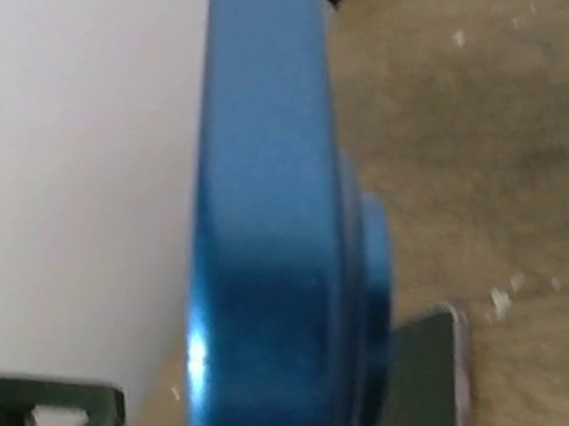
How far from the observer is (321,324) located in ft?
0.148

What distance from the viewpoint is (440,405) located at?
0.372 m

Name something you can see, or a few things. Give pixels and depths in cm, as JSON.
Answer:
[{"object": "phone", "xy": [267, 257], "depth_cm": 4.5}]

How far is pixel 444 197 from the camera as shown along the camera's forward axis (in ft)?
1.575

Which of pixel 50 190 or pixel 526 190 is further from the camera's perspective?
pixel 50 190

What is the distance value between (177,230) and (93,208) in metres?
0.093

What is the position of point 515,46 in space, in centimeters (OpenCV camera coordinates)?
(15.6, -11.2, 50.8)

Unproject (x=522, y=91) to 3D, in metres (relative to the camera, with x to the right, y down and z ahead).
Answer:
(0.152, -0.076, 0.477)

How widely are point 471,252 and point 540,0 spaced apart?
19.6cm

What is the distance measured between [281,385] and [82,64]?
689 millimetres

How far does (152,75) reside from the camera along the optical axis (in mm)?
727

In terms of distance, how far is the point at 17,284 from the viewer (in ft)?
2.132

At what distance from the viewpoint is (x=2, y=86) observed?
64.6 cm

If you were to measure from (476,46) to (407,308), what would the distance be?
0.702ft

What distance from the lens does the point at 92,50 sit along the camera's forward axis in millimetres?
694

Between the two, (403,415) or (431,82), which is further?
(431,82)

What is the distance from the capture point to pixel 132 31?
717 mm

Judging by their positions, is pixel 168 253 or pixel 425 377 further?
pixel 168 253
